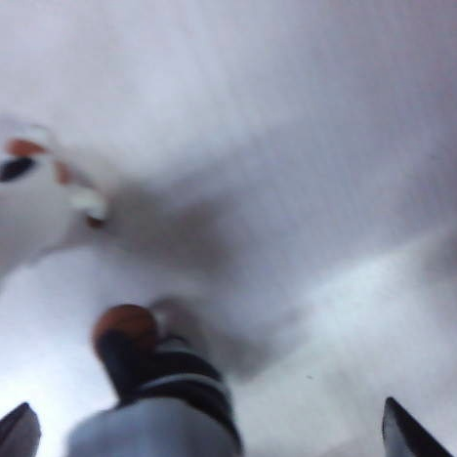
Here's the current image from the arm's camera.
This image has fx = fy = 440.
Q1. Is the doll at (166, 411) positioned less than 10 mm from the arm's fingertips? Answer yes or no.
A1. no

